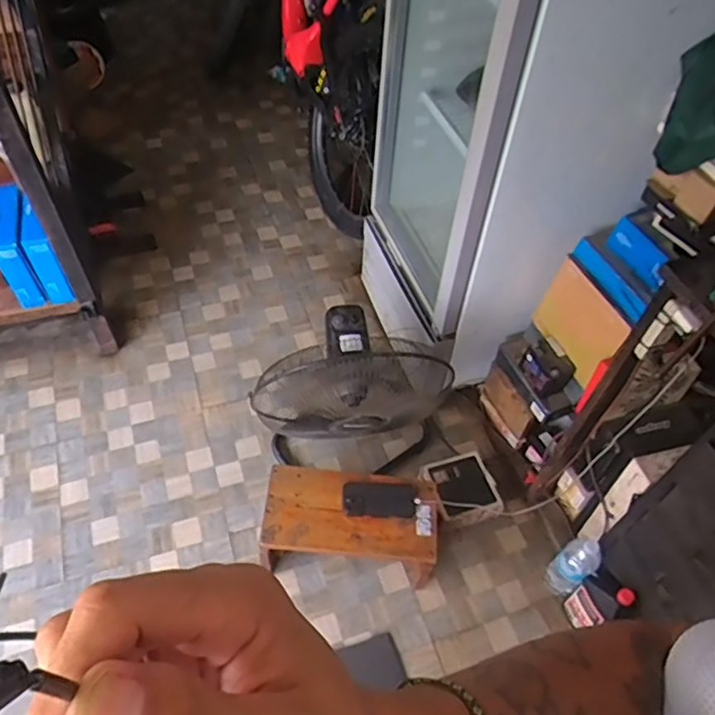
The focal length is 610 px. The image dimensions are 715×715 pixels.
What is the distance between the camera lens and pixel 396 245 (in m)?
1.744

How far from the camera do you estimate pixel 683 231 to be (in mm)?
1227

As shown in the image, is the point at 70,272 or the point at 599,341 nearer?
the point at 599,341

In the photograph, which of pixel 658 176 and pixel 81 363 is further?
pixel 81 363

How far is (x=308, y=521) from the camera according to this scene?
4.551ft

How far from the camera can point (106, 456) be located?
1.700 m

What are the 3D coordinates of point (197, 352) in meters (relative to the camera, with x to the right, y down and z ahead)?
(-0.506, -0.017, 1.926)

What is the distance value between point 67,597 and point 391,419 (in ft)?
2.894

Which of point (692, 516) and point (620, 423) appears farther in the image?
point (620, 423)

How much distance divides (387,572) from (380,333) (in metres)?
0.769

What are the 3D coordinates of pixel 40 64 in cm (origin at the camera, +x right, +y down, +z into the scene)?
(-87.9, -81.4, 169.3)

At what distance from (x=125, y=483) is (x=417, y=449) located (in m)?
0.820

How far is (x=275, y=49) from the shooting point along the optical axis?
8.585ft

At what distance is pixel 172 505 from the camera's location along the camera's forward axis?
162.2cm

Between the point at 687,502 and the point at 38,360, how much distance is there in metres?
1.786

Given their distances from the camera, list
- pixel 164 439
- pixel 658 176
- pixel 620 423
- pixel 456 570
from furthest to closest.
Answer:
pixel 164 439
pixel 456 570
pixel 620 423
pixel 658 176

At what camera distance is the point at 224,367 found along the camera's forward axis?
75.28 inches

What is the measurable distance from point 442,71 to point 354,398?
2.588 feet

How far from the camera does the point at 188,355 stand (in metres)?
1.910

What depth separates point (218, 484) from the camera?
1.682 m

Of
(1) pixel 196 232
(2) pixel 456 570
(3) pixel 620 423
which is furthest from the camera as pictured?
(1) pixel 196 232

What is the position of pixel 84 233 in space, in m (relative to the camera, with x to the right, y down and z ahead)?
(-0.810, -0.367, 1.811)

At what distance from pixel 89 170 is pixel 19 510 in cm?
107.2
